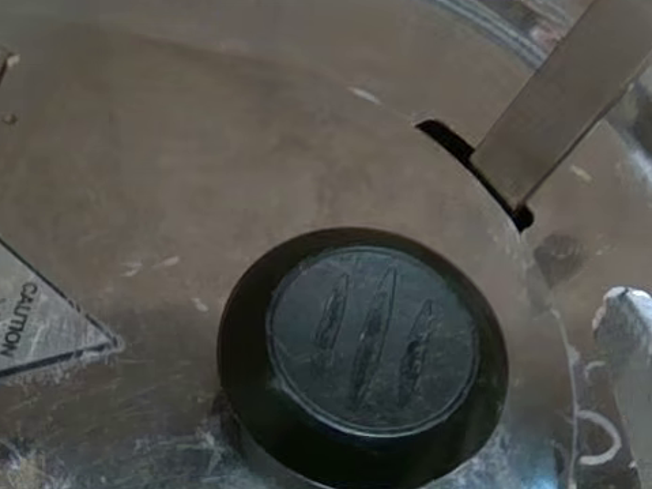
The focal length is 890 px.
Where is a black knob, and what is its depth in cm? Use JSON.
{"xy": [358, 335], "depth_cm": 13.0}
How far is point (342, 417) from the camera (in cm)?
12.4
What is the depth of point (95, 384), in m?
0.15
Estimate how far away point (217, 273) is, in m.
0.16
